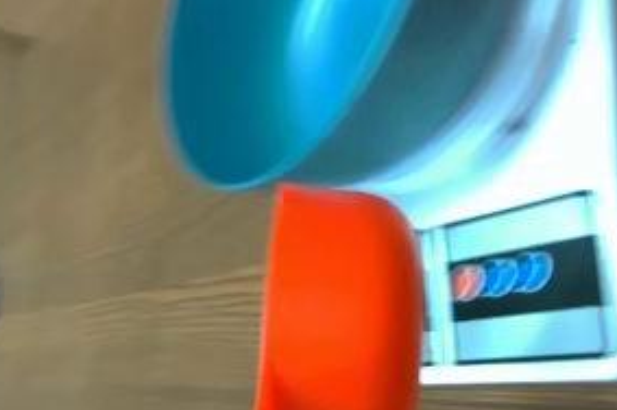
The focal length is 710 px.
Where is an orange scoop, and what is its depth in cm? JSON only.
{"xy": [343, 293], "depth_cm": 11.0}
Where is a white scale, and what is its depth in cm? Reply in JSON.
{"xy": [517, 195], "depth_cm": 25.7}
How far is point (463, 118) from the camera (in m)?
0.25
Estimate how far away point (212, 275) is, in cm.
46.7
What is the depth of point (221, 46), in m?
0.33
